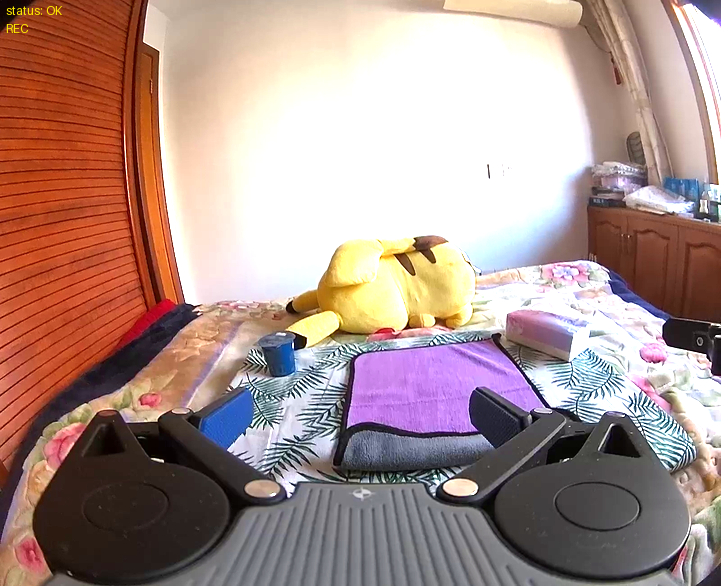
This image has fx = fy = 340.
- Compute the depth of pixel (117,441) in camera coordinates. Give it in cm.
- 7.2 centimetres
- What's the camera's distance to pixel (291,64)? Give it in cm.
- 143.2 centimetres
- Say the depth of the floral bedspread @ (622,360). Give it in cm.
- 50.2 centimetres
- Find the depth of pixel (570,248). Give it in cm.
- 171.2 centimetres
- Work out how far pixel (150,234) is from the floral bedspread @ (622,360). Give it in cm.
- 120.7 centimetres
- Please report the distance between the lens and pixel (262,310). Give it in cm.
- 99.5 centimetres
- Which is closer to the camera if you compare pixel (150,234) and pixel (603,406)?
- Pixel (603,406)
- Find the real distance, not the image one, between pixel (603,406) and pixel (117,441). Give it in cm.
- 52.1 centimetres
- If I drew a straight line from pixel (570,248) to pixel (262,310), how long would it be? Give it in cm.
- 174.8 centimetres
